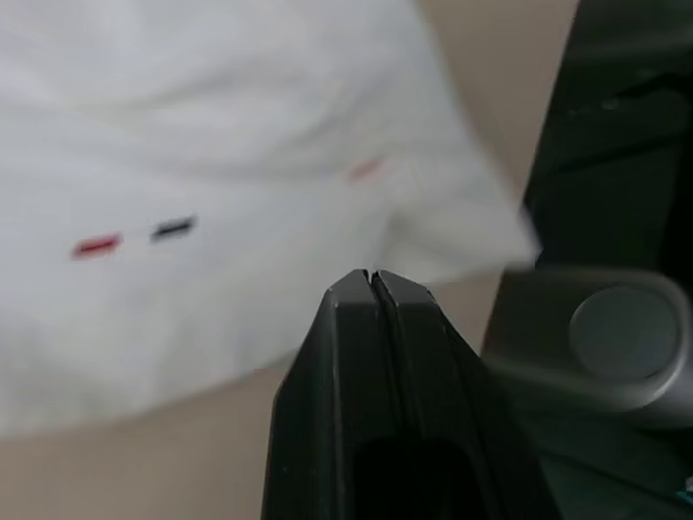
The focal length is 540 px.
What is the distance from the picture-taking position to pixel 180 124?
16.9 centimetres

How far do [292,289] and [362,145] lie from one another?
5.3cm

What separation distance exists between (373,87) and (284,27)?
0.037 m

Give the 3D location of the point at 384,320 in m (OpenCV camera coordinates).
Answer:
(0.005, 0.009, 0.076)

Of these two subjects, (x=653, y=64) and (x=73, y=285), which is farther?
(x=653, y=64)

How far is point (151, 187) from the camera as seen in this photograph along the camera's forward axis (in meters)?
0.166

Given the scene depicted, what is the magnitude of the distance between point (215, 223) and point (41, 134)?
0.061m

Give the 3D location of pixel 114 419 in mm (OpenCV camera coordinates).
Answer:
(-71, 49, 157)

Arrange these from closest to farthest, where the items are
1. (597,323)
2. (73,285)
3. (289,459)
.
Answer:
(289,459), (73,285), (597,323)

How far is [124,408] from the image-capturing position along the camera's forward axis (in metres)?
0.157

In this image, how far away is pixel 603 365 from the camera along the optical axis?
0.303m

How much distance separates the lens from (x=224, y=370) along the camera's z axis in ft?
0.524

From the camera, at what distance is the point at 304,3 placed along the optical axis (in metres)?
0.182

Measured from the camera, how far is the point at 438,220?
0.577 ft

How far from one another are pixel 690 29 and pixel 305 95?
30.2 cm

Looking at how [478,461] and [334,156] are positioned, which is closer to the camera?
[478,461]

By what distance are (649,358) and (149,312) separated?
0.260 metres

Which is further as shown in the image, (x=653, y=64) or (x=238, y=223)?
(x=653, y=64)

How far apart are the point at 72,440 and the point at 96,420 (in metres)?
0.010

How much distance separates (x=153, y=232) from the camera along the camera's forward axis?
0.538 feet

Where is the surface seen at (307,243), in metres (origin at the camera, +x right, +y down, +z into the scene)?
(-0.013, -0.005, 0.169)

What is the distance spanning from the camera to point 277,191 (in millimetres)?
171

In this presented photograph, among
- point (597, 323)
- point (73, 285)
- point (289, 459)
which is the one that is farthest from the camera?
point (597, 323)
